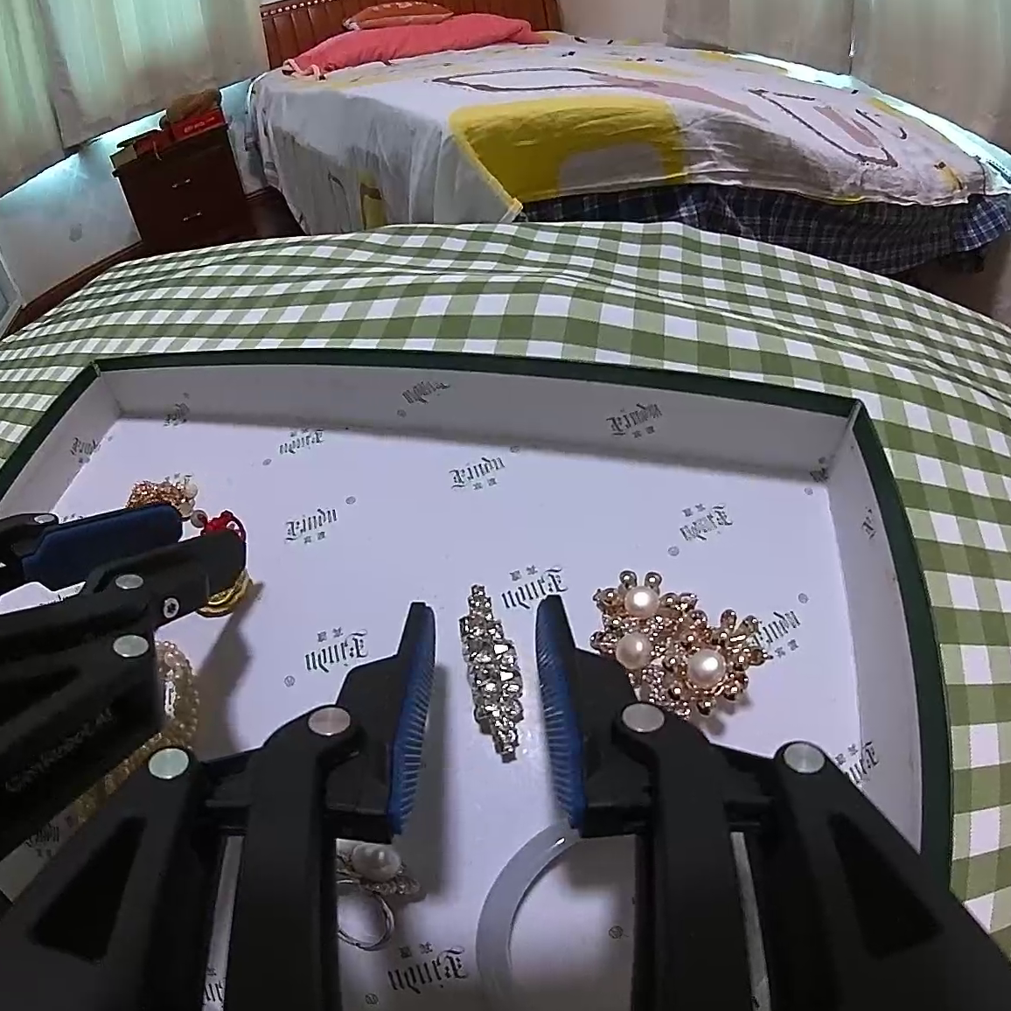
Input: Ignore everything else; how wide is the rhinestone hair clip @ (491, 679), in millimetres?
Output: roughly 14 millimetres
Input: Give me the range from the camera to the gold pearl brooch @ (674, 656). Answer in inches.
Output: roughly 4.8 inches
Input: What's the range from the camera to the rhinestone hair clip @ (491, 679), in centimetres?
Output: roughly 13.3 centimetres
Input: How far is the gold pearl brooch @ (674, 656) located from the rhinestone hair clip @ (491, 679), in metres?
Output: roughly 0.047 metres
